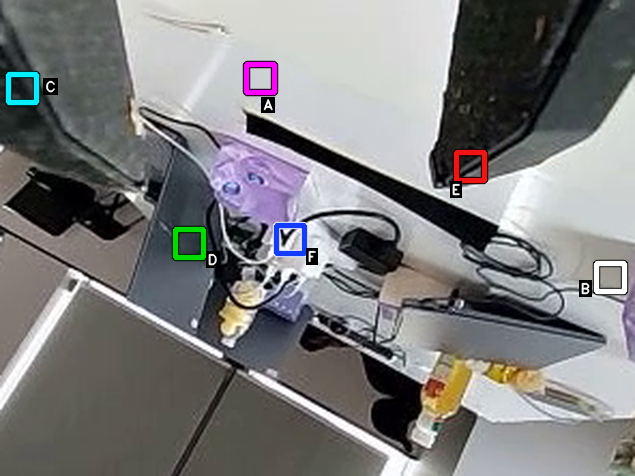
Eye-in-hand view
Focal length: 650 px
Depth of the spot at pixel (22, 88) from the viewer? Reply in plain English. Roughly 6.4 cm.
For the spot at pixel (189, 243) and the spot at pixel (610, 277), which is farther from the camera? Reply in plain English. The spot at pixel (189, 243), it's more distant.
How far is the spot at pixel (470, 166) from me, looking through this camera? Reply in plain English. Estimated at 8.9 cm.
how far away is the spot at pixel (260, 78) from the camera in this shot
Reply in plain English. It's about 58.5 cm away.
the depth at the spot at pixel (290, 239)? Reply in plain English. It's about 88.7 cm away.
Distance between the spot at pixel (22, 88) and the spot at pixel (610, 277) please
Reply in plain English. Somewhere around 61.9 cm.
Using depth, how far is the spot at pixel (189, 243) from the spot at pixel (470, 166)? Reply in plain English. About 91.0 cm, straight-line.
